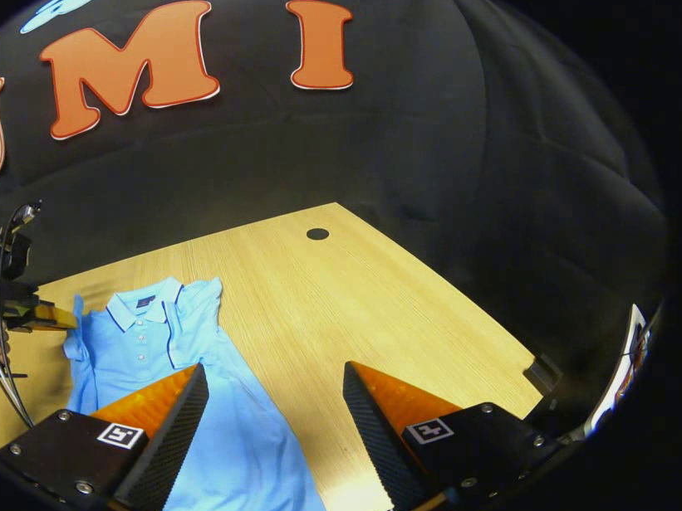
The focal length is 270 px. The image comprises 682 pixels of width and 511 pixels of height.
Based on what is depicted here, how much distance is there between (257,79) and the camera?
0.388m

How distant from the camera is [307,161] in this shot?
58.5 centimetres

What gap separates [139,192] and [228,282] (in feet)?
0.950

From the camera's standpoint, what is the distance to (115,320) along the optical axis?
1.058 feet

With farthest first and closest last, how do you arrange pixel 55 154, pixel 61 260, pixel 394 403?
1. pixel 61 260
2. pixel 55 154
3. pixel 394 403

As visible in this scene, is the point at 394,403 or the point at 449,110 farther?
the point at 449,110

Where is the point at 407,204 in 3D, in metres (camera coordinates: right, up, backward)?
(0.196, 0.162, -0.738)

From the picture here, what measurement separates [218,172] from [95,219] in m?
0.306

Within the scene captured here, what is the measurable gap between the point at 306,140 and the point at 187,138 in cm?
25.7

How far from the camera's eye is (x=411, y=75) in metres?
0.503

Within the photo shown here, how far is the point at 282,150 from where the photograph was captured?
20.92 inches

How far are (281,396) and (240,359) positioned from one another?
0.079 meters

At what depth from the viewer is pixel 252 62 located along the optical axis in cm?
35.7

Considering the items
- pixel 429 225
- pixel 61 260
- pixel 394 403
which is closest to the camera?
pixel 394 403

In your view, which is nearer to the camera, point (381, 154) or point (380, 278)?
point (380, 278)

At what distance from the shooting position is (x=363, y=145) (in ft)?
2.045

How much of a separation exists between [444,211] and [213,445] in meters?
0.762

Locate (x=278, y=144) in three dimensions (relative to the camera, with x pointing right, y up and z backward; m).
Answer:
(-0.120, 0.271, -0.516)

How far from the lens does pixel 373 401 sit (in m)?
0.104

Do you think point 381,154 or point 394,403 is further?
point 381,154

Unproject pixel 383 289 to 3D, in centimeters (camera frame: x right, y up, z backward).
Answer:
(7.5, -6.4, -45.3)

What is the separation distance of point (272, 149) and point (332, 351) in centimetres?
46.2

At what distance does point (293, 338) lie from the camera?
35.1 centimetres
